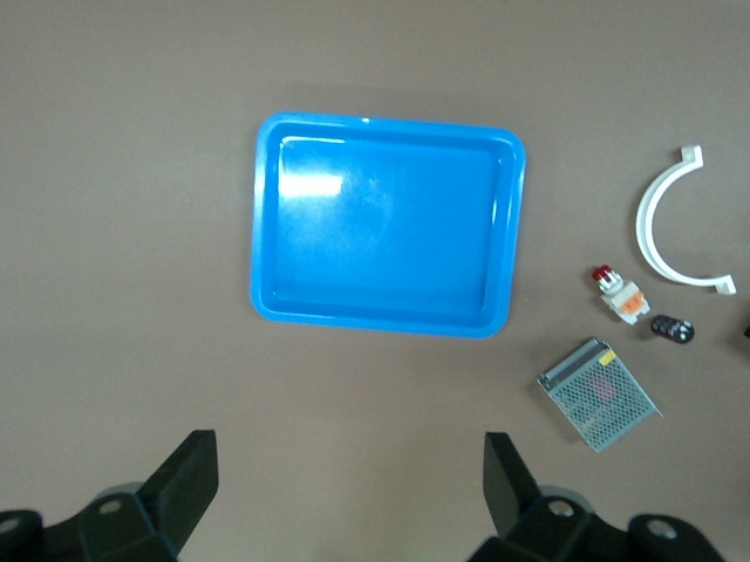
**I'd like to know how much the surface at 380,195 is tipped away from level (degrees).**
0 degrees.

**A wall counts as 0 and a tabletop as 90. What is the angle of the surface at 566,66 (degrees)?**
90 degrees.

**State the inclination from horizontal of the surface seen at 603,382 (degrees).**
6 degrees.

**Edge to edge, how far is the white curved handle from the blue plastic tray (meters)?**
0.16 metres.

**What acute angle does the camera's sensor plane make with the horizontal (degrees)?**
7 degrees.

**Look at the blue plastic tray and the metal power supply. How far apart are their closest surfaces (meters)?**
0.10 metres.

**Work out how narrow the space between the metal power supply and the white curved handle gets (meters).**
0.11 metres.

